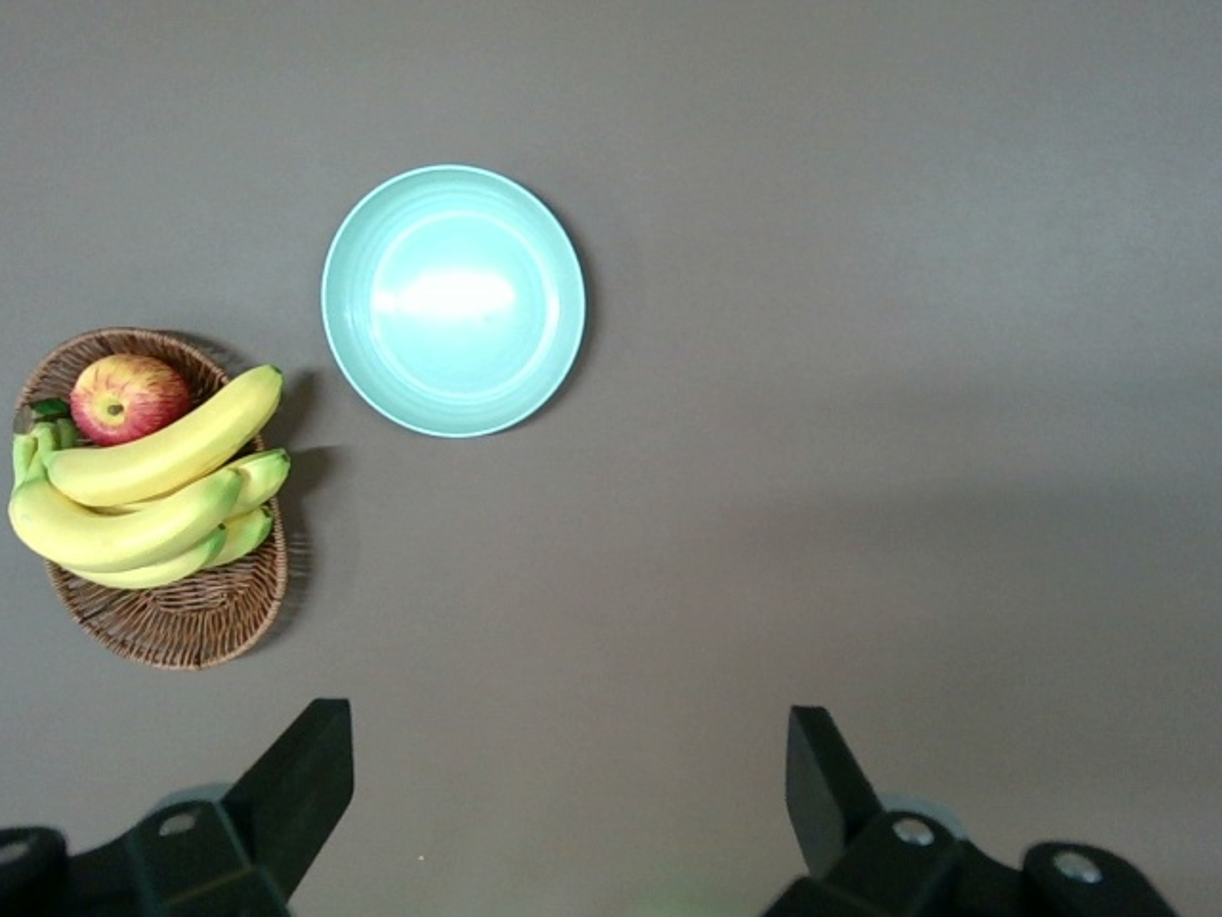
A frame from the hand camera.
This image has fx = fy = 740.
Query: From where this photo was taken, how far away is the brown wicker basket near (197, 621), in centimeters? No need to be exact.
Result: Approx. 62 centimetres
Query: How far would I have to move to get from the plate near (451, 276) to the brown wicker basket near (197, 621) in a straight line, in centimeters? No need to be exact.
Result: Approx. 36 centimetres
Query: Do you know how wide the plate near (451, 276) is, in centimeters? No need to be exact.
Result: Approx. 20 centimetres
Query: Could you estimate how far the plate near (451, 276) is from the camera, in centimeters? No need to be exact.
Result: Approx. 56 centimetres
